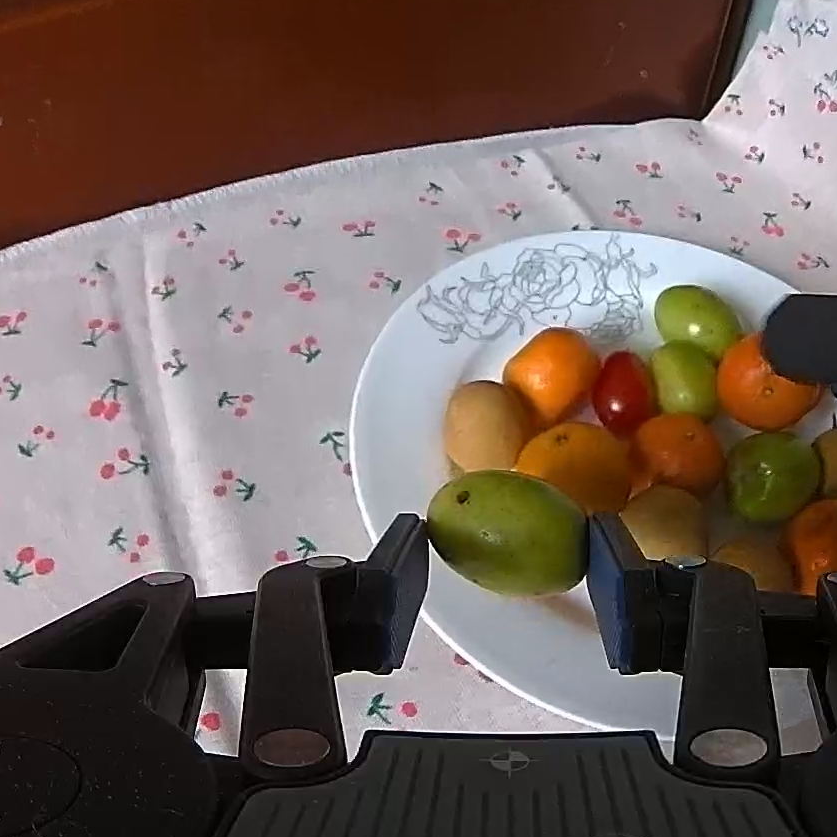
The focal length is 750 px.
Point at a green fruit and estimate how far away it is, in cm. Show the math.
Position in the image: (508, 532)
Edges: (507, 471), (507, 594)
Apparent span = 594 − 471 = 123 px
Actual span ≈ 2.4 cm
Distance from the camera = focal length × actual span ÷ apparent span = 750 × 2.4 ÷ 123 = 14.6 cm
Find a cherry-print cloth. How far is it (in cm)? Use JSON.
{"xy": [52, 419], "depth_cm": 22.8}
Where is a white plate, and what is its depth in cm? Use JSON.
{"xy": [597, 284], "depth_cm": 29.4}
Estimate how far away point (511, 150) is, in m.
0.361
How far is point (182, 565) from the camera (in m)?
0.201
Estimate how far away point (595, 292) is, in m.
0.293
